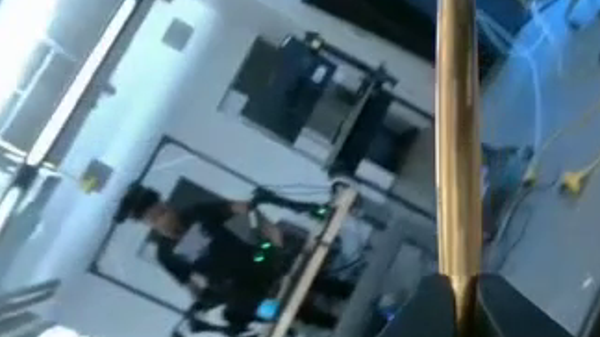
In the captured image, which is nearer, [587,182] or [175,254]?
[587,182]

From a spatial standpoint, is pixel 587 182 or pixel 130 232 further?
pixel 130 232

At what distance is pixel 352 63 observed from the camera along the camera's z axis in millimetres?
3258

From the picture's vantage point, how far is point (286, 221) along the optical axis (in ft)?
11.545

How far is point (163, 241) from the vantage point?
362.8 cm

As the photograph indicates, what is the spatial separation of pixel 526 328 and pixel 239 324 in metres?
3.493

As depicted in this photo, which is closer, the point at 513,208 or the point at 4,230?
the point at 513,208

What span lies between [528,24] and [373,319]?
106.69 inches

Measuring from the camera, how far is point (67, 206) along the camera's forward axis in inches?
156.40

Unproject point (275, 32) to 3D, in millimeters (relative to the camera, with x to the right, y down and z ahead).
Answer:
(-153, -940, 4310)

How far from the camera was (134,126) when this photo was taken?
4060mm

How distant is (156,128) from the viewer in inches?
159.80

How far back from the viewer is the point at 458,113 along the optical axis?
0.393ft

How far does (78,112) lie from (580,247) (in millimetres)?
2982

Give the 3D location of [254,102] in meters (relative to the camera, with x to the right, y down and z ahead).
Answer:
(-0.226, -0.346, 3.313)

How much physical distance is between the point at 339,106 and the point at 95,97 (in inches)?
59.99

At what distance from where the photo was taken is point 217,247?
11.566 feet
